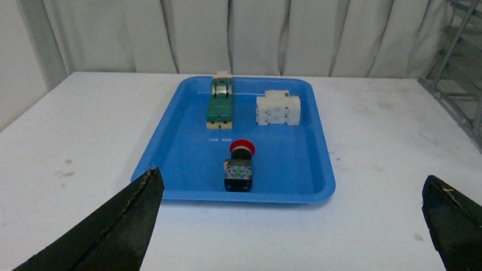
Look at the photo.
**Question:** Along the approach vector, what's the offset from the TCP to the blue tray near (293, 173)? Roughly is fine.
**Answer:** Something like 28 cm.

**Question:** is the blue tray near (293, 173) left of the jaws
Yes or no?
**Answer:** no

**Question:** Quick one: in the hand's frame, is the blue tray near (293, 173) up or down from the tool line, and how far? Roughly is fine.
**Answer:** Move 25 cm down.

